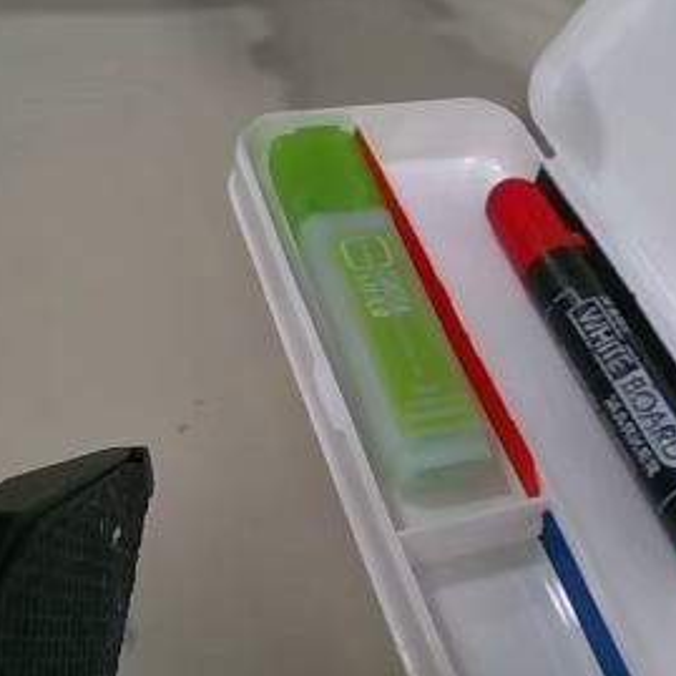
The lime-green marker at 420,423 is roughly 2.5 centimetres across.
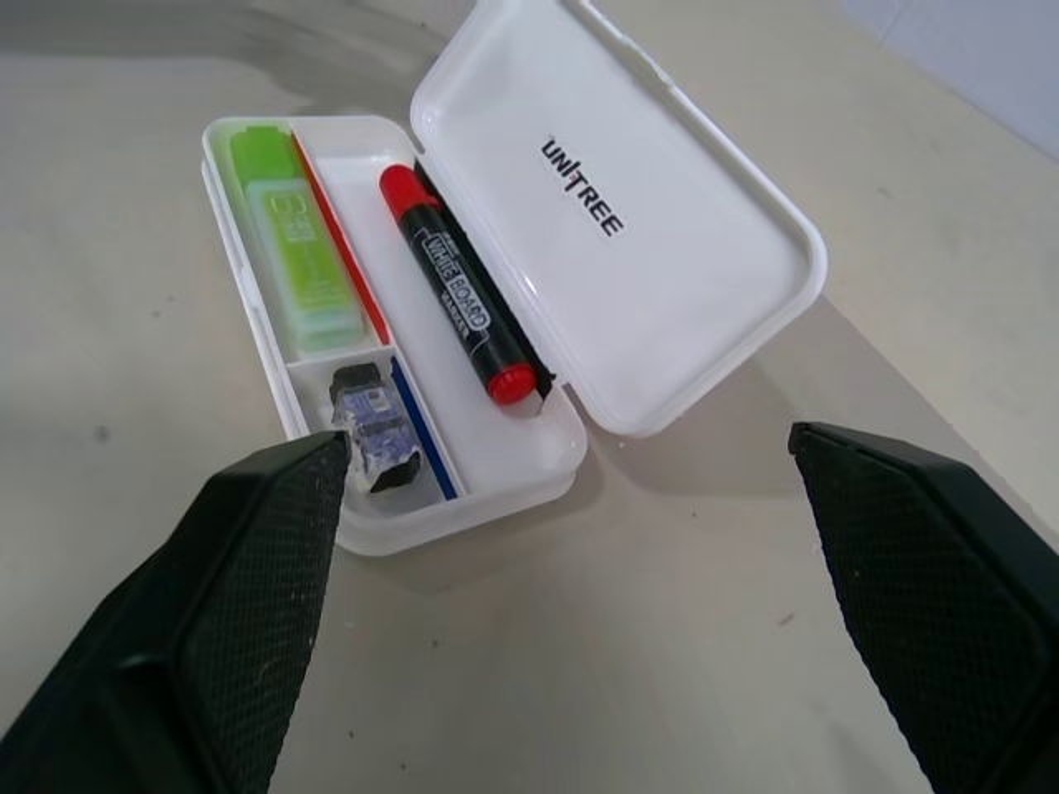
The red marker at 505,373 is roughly 1.6 centimetres across.
